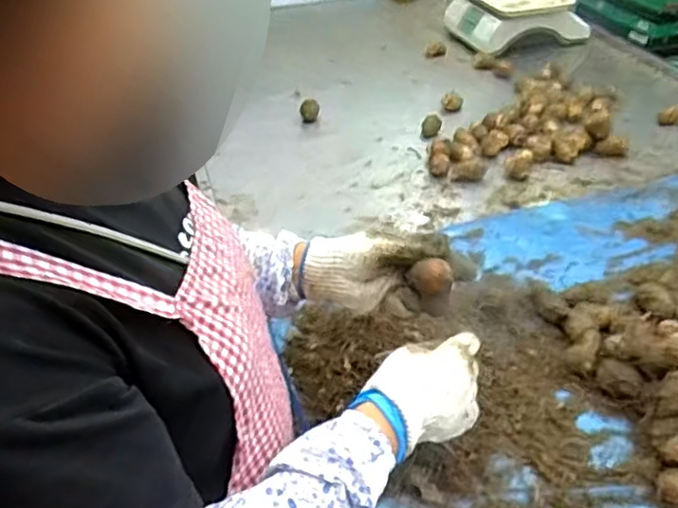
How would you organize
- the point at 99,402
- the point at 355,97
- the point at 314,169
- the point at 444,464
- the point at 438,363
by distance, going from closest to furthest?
the point at 99,402
the point at 438,363
the point at 444,464
the point at 314,169
the point at 355,97

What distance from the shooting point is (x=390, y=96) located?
1417 millimetres

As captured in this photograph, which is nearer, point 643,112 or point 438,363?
point 438,363

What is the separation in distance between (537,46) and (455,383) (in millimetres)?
1227

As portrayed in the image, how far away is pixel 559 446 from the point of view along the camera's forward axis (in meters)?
0.689

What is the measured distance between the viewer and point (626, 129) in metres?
1.251

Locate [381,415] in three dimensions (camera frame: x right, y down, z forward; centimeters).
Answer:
(3.5, 13.3, 53.3)

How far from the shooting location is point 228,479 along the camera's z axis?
1.661 feet

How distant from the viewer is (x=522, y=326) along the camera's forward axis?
2.705ft

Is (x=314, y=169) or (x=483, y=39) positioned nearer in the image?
(x=314, y=169)

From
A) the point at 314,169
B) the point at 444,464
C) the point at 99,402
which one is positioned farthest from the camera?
the point at 314,169

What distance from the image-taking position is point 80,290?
0.367 metres

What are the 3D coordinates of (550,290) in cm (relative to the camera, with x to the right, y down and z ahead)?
(28.4, 4.9, 87.0)

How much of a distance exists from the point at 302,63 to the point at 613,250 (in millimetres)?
899

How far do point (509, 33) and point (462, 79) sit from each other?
175mm

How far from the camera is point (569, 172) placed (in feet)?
3.662

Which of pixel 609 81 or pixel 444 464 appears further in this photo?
pixel 609 81

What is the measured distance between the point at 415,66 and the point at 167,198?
1141mm

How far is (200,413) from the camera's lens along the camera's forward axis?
1.426ft

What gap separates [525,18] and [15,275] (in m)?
1.426

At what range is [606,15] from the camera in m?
2.078

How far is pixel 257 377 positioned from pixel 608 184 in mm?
815

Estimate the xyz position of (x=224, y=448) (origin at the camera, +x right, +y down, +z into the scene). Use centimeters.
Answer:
(-8.5, 14.5, 48.3)
